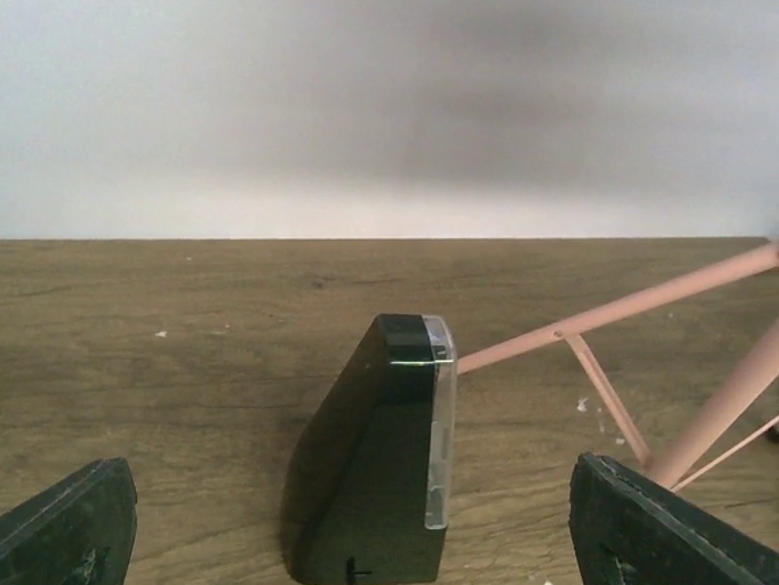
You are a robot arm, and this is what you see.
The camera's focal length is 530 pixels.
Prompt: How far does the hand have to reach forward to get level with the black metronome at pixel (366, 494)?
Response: 0.157m forward.

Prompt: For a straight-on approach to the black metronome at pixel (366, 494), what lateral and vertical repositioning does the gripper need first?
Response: Roughly 0.009m to the right and 0.161m down.

